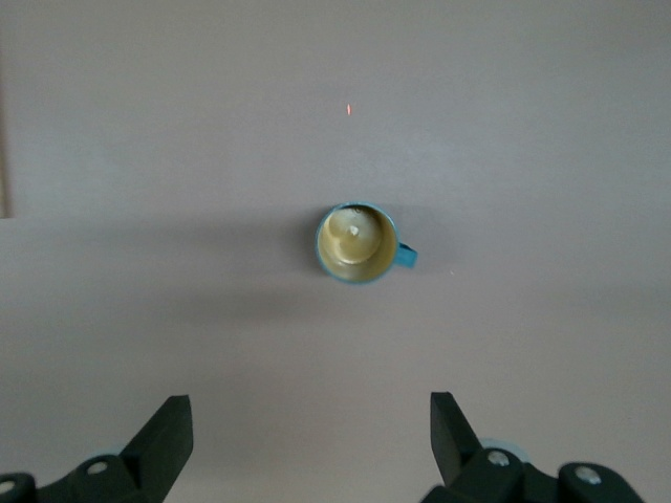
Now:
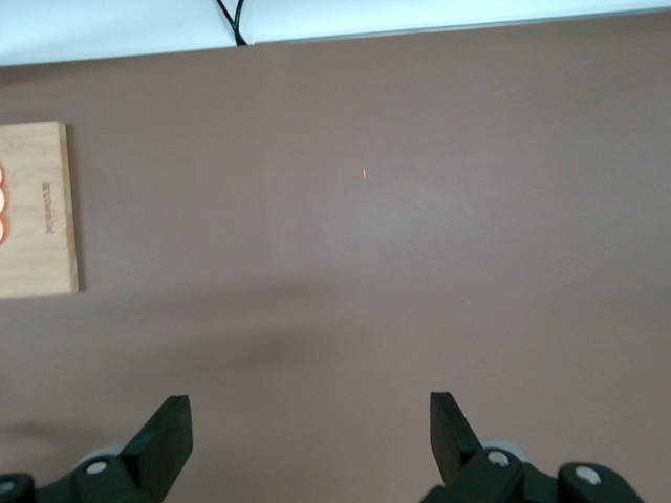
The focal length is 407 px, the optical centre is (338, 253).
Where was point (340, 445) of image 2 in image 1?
[292, 414]
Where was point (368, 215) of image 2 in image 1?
[348, 160]
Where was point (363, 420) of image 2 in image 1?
[319, 390]
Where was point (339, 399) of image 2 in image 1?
[295, 365]
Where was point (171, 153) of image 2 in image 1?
[117, 60]
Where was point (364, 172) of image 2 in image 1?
[348, 107]
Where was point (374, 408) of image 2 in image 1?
[333, 378]
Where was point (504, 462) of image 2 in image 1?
on the gripper
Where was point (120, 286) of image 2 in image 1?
[52, 215]
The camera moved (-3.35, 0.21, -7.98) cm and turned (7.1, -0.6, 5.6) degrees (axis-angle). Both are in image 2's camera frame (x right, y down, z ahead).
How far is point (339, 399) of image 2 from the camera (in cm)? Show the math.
In image 1: (295, 365)
Lens distortion: small
Without the rotation = (295, 365) rotated by (-7.1, 0.6, -5.6) degrees = (312, 425)
Parallax in x = 312 - 339 = -27 px
Pixels from centre = 312 - 338 = -26 px
Depth = (focal length * move right - pixels from centre * move ahead) / parallax = (407 * (-3.35) - (-26) * (-7.98)) / (-27) = (-1363.45 - 207.48) / (-27) = -1570.93 / (-27) = 58.2 cm
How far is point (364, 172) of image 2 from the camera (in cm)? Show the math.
In image 1: (348, 107)
Lens distortion: small
Without the rotation = (348, 107) rotated by (-7.1, 0.6, -5.6) degrees = (340, 161)
Parallax in x = 340 - 364 = -24 px
Pixels from centre = 340 - 338 = 2 px
Depth = (focal length * move right - pixels from centre * move ahead) / parallax = (407 * (-3.35) - 2 * (-7.98)) / (-24) = (-1363.45 - (-15.96)) / (-24) = -1347.49 / (-24) = 56.1 cm
